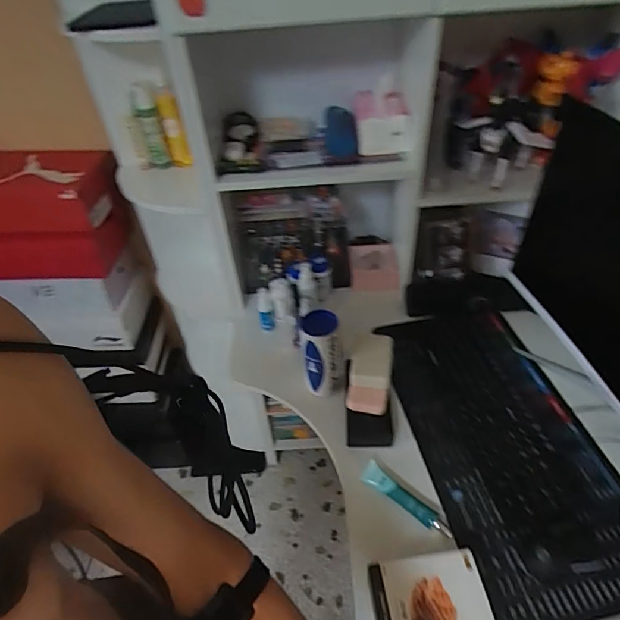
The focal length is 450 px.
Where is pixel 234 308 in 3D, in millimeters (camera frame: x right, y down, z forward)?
(-197, -4, 1177)

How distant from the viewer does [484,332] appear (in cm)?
95.9

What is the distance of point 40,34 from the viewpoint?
761mm

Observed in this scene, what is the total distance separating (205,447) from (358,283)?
0.834 meters

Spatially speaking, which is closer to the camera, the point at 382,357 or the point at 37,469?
the point at 37,469

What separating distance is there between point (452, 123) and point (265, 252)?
0.511 metres

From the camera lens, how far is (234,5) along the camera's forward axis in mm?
737

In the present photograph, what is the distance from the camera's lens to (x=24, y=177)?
3.383 ft

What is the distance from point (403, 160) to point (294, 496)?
1.131 meters

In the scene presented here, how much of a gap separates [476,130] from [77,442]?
0.883 meters

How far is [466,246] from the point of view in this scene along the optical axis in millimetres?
1048

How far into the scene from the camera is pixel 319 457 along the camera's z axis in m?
1.587

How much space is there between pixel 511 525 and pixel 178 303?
0.960 m

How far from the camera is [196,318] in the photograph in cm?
126.0

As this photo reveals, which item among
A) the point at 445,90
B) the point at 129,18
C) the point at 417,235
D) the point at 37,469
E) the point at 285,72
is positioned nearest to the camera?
the point at 37,469

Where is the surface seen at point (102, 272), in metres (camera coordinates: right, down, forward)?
(-0.504, -0.092, 1.099)

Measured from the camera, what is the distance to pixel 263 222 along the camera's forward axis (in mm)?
1087

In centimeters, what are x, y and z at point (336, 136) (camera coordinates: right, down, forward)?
(5.6, -37.0, 96.7)

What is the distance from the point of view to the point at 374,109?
3.088ft

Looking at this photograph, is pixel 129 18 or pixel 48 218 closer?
pixel 129 18

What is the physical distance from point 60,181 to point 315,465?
115.0 cm

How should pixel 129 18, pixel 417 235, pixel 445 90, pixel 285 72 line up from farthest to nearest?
1. pixel 417 235
2. pixel 285 72
3. pixel 445 90
4. pixel 129 18
